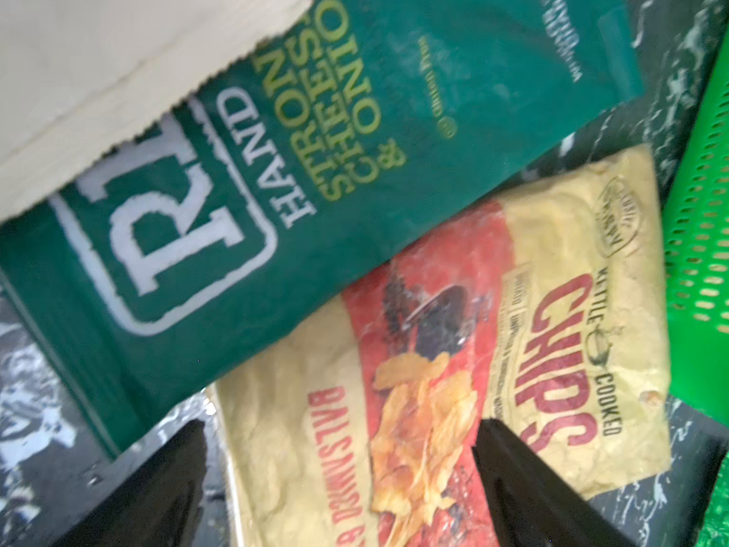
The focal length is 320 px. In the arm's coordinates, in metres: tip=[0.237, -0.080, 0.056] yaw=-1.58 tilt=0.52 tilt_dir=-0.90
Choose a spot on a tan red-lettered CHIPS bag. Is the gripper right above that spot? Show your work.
Tan red-lettered CHIPS bag: pixel (509, 321)
Where the gripper would land: (323, 398)
Gap right in the picture ≈ 0.099 m
Gap up in the picture ≈ 0.011 m
Picture right, in the arm's axes = (cos(yaw), sin(yaw)) = (cos(-1.58), sin(-1.58)) = (-0.009, -1.000)
Picture up, in the arm's axes = (-sin(yaw), cos(yaw)) = (1.000, -0.009)
Move = gap right × picture right + gap up × picture up = 0.099 × (-0.009, -1.000) + 0.011 × (1.000, -0.009) = (0.010, -0.099) m
Goal = tip + move = (0.237, -0.080) + (0.010, -0.099) = (0.247, -0.179) m
Distance to move = √(0.010² + (-0.099)²) = 0.100 m
Lined up (within 0.02 m)? 0.100 ≥ 0.02, so no
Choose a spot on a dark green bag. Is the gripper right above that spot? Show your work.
Dark green bag: pixel (420, 86)
Where the gripper would land: (323, 398)
Gap right in the picture ≈ 0.045 m
Gap up in the picture ≈ 0.107 m
Picture right, in the arm's axes = (cos(yaw), sin(yaw)) = (cos(-1.58), sin(-1.58)) = (-0.009, -1.000)
Picture up, in the arm's axes = (-sin(yaw), cos(yaw)) = (1.000, -0.009)
Move = gap right × picture right + gap up × picture up = 0.045 × (-0.009, -1.000) + 0.107 × (1.000, -0.009) = (0.107, -0.046) m
Goal = tip + move = (0.237, -0.080) + (0.107, -0.046) = (0.344, -0.126) m
Distance to move = √(0.107² + (-0.046)²) = 0.116 m
Lined up (within 0.02 m)? 0.116 ≥ 0.02, so no
